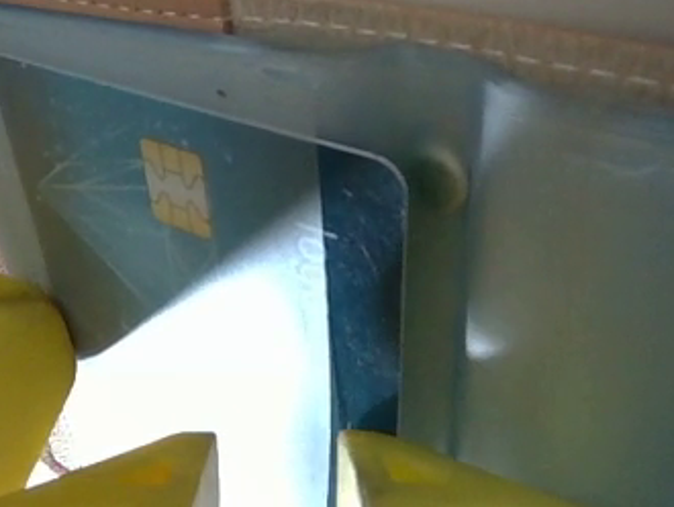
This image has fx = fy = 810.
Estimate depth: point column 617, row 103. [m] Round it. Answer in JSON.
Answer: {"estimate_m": 0.06}
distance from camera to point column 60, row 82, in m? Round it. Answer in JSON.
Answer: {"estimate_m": 0.09}
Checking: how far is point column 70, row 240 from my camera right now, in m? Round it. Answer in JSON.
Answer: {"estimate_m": 0.10}
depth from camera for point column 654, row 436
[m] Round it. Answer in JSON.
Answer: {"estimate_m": 0.08}
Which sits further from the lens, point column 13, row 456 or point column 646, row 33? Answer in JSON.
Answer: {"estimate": "point column 13, row 456"}
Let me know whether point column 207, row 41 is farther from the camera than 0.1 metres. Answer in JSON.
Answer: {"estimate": false}
